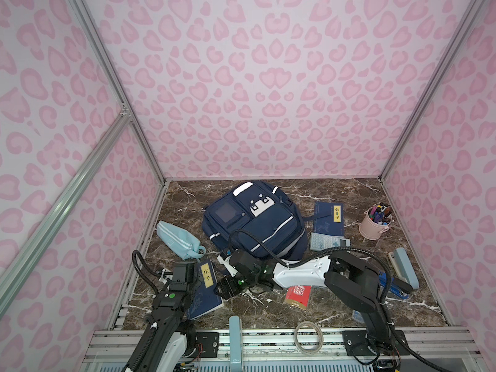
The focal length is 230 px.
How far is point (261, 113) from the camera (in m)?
0.998
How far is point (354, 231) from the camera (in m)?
1.023
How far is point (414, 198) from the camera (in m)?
1.045
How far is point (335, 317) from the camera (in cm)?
80.7
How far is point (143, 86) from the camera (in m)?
0.899
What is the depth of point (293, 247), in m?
0.913
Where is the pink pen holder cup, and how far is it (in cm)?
(378, 220), 90.3 cm
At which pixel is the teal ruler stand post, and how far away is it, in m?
(236, 323), 0.740 m
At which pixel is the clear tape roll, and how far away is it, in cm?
(321, 337), 74.2 cm
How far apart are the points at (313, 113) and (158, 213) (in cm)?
84.3
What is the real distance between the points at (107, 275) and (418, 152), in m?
1.347
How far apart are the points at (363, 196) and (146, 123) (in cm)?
106.9
